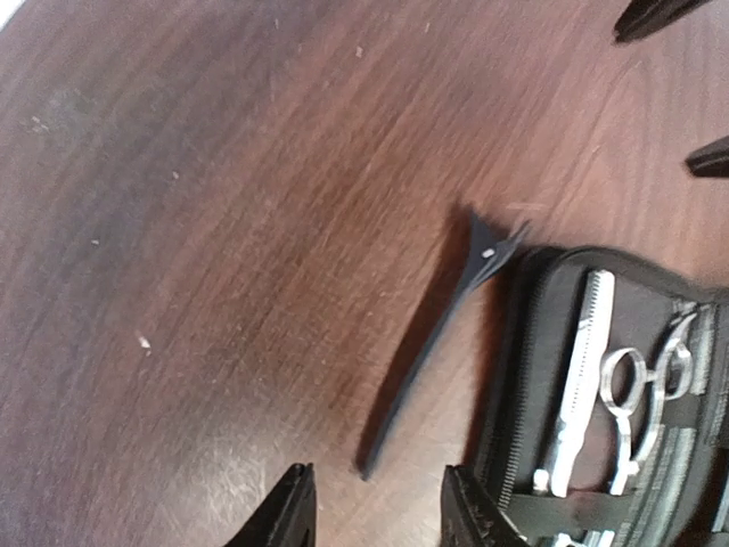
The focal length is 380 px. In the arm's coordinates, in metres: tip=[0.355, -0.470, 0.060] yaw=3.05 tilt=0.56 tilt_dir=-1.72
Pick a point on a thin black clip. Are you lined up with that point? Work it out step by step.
Thin black clip: at (490, 253)
Where the gripper would land: (373, 439)
Offset right in the image ≈ 0.041 m
Offset up in the image ≈ 0.070 m
Image right, in the arm's axes = (cos(yaw), sin(yaw)) = (cos(3.05), sin(3.05)) = (-0.996, 0.091)
Image up, in the arm's axes = (-sin(yaw), cos(yaw)) = (-0.091, -0.996)
Move = offset right · image right + offset up · image up = 0.041 · (-0.996, 0.091) + 0.070 · (-0.091, -0.996) = (-0.047, -0.066) m
Target = tip + move = (0.355, -0.470) + (-0.047, -0.066) = (0.308, -0.536) m
Distance to move = √((-0.047)² + (-0.066)²) = 0.081 m
Lined up (within 0.02 m)? 0.081 ≥ 0.02, so no
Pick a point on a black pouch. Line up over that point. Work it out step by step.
Black pouch: at (666, 506)
Where the gripper would land: (373, 439)
Offset right in the image ≈ 0.146 m
Offset up in the image ≈ -0.051 m
Image right, in the arm's axes = (cos(yaw), sin(yaw)) = (cos(3.05), sin(3.05)) = (-0.996, 0.091)
Image up, in the arm's axes = (-sin(yaw), cos(yaw)) = (-0.091, -0.996)
Move = offset right · image right + offset up · image up = 0.146 · (-0.996, 0.091) + (-0.051) · (-0.091, -0.996) = (-0.141, 0.064) m
Target = tip + move = (0.355, -0.470) + (-0.141, 0.064) = (0.214, -0.406) m
Distance to move = √((-0.141)² + 0.064²) = 0.155 m
Lined up before the move (within 0.02 m)? 0.155 ≥ 0.02, so no
